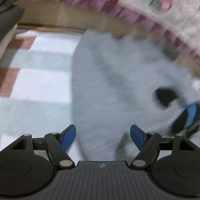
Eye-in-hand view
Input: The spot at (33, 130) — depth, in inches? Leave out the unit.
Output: 6.8
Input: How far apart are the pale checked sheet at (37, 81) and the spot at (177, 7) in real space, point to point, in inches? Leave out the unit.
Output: 17.8
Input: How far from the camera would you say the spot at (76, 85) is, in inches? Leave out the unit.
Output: 9.8
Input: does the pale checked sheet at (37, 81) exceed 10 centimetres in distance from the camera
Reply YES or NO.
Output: YES
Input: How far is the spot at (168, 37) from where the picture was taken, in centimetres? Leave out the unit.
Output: 35.6
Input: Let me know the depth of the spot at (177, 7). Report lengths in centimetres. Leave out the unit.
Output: 25.4
